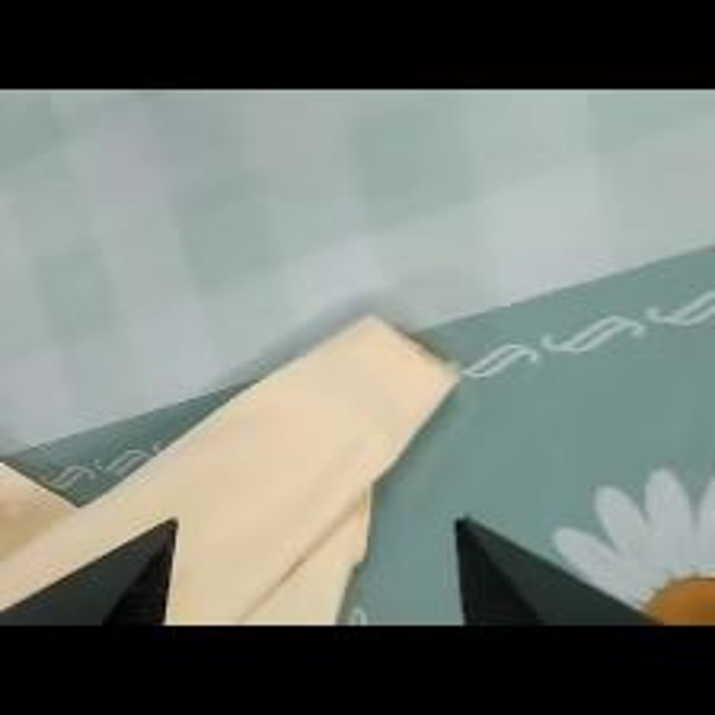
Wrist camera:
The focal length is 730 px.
Q: Depth check: is the surface at <614, 253> in front of the surface at <253, 521> from the camera's point of view?
A: Yep.
Q: Depth check: is the surface at <116, 349> in front of the surface at <493, 256> from the camera's point of view?
A: Nope.
Q: Depth check: is the surface at <387, 426> in front of the surface at <700, 292> from the camera's point of view?
A: Nope.
Q: Give me the range from the camera to the surface at <301, 189>.
A: 28.2 centimetres.
Q: Between the surface at <116, 349> and the surface at <301, 189>, how far is it?
A: 11.5 centimetres.
Q: Any idea how far the surface at <253, 521> is from the surface at <614, 253>?
A: 18.0 centimetres.
